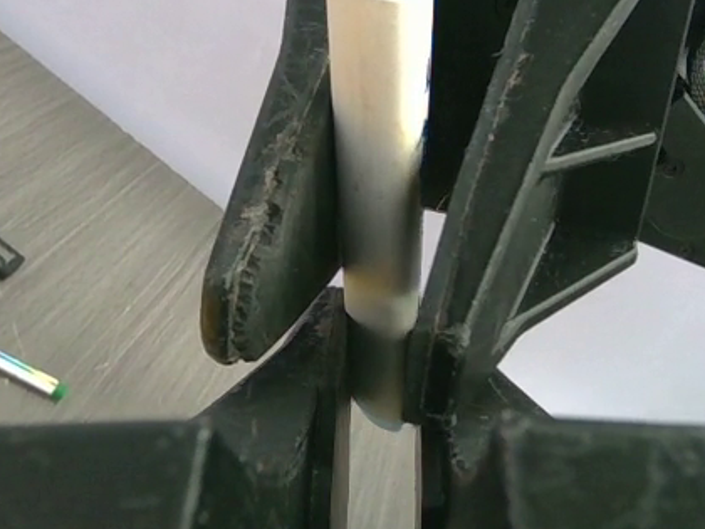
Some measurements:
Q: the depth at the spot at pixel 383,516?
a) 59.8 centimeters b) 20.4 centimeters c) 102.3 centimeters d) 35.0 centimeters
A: a) 59.8 centimeters
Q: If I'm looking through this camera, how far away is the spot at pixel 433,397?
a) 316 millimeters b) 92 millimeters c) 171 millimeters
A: b) 92 millimeters
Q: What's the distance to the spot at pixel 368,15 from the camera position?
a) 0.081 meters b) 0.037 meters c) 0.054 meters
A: a) 0.081 meters
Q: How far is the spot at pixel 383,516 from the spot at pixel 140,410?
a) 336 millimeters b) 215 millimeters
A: b) 215 millimeters
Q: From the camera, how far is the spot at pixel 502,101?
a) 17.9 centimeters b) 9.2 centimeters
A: b) 9.2 centimeters
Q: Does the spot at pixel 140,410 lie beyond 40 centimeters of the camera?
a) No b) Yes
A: b) Yes
